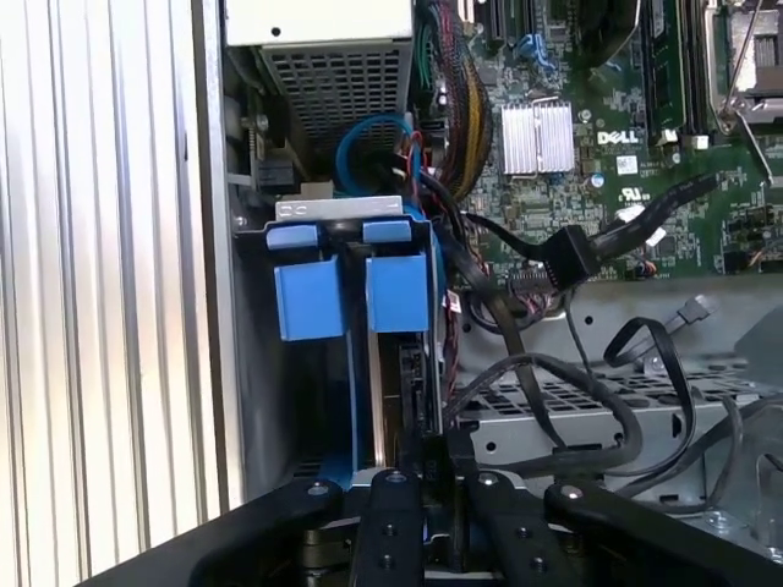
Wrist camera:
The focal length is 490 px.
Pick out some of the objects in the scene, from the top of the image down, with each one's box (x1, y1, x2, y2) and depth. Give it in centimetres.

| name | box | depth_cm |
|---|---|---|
| silver heat sink | [225, 0, 414, 152] | 17.4 |
| multicolored wire bundle | [416, 0, 493, 203] | 22.5 |
| green motherboard | [467, 9, 783, 282] | 30.9 |
| silver heat sink | [502, 100, 575, 176] | 29.8 |
| blue cable | [335, 114, 421, 197] | 23.2 |
| black cable | [464, 213, 543, 262] | 30.2 |
| black cable | [434, 225, 565, 448] | 20.6 |
| black cable connector | [542, 225, 601, 291] | 12.2 |
| blue plastic drive bracket | [366, 253, 431, 333] | 16.8 |
| blue plastic drive bracket | [274, 257, 346, 341] | 16.7 |
| black cable | [464, 291, 546, 335] | 30.4 |
| black cable | [603, 318, 696, 477] | 23.6 |
| black cable | [444, 353, 642, 478] | 21.5 |
| black cable | [615, 396, 783, 498] | 19.5 |
| black cable | [646, 397, 744, 515] | 18.4 |

